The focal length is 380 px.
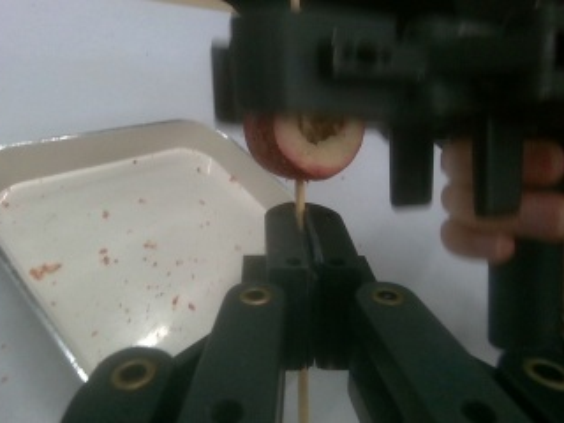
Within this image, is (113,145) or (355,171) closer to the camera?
(113,145)

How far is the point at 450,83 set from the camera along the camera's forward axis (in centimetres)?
9.2

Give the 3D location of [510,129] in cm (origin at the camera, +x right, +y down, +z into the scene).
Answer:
(6.2, -2.2, 10.7)

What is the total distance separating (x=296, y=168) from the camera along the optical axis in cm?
8.5

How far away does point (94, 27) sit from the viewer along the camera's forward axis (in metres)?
0.312

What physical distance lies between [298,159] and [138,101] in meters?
0.220

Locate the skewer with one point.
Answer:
(298, 194)

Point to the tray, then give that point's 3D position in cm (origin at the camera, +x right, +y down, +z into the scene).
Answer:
[22,163], at (-11.8, -2.2, 16.7)

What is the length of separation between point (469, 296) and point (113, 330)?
24.8 cm

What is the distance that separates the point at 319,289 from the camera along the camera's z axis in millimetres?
81

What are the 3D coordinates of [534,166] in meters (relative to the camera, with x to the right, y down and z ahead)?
(0.083, -0.015, 0.129)

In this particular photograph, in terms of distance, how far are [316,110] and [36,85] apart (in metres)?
0.219

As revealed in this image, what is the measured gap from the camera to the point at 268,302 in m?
0.070

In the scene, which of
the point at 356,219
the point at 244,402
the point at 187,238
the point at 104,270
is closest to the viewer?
the point at 244,402

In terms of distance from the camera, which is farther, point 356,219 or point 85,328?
point 356,219

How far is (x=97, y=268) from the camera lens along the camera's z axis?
6.21 inches

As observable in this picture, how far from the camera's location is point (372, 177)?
0.350 metres

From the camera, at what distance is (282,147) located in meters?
0.081

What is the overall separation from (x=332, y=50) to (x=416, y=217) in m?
0.273
